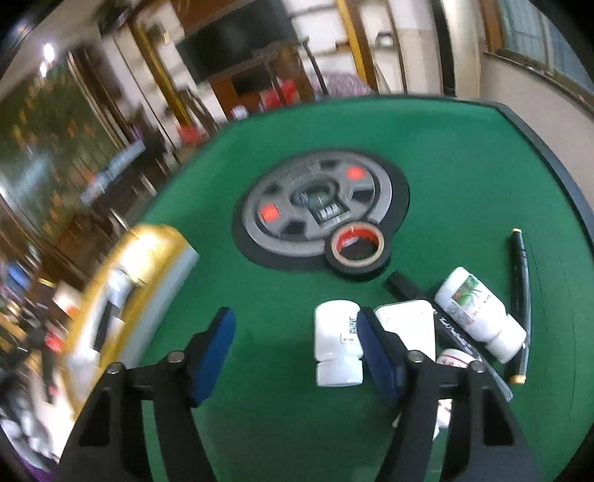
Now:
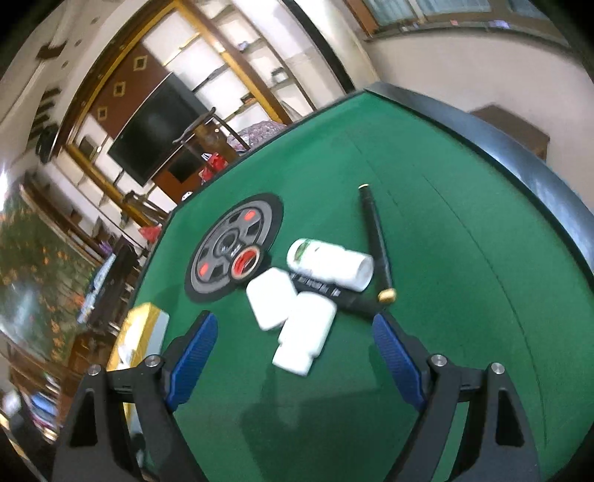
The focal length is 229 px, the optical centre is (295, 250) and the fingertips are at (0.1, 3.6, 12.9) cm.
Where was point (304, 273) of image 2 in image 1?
[456, 317]
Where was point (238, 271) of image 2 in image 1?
[339, 250]
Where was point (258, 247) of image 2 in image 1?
[379, 230]
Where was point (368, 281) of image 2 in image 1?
[508, 356]
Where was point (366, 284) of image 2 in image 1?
[506, 358]
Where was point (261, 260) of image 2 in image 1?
[387, 256]
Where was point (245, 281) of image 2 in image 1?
[349, 272]
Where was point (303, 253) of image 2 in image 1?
[469, 296]
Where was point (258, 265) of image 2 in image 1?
[382, 261]
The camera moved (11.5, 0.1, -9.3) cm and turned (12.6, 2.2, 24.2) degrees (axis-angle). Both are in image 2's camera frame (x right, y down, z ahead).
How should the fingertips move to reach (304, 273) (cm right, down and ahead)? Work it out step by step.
Same point in image 1: (456, 317)
Lens distortion: too large to triangulate
Depth by eye: about 21.7 cm
Right of the camera = (x - centre x) * depth / focal length = (304 - 295) * 21.7 / 229 = 0.9 cm
Down from the camera = (y - centre y) * depth / focal length = (273 - 250) * 21.7 / 229 = 2.2 cm
Offset = (right, down, depth) - fingertips = (0.9, 2.2, 21.7) - (0.1, 3.6, 12.9) = (0.8, -1.4, 8.8) cm
If I closed now, would that point be between the fingertips? no
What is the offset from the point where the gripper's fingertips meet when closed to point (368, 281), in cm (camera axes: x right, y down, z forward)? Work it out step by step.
Same point in image 1: (508, 356)
Lens distortion: too large to triangulate
Depth by eye: about 18.6 cm
Right of the camera: about 6.2 cm
Down from the camera: about 2.7 cm
Offset = (right, down, depth) - fingertips = (6.2, 2.7, 18.6) - (0.1, 3.6, 12.9) = (6.1, -0.9, 5.7) cm
If I closed now, would that point be between the fingertips? no
